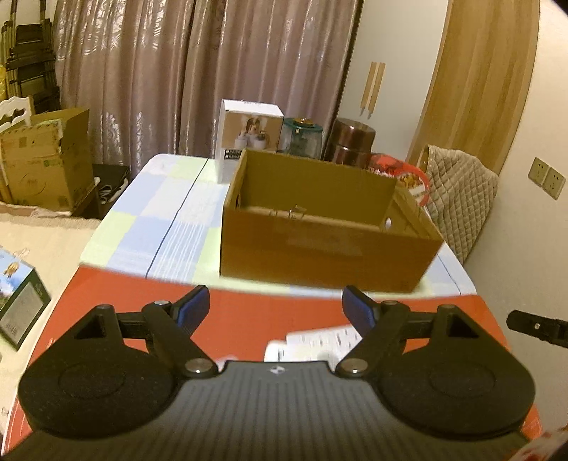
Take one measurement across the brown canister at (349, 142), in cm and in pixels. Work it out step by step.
Physical size: about 10.8 cm
Edges: (328, 137), (371, 148)
Apparent size = sqrt((371 - 328)^2 + (148 - 137)^2) = 44 px
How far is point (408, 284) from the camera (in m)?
0.413
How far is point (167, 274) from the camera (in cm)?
37.8
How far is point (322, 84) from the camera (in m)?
1.370
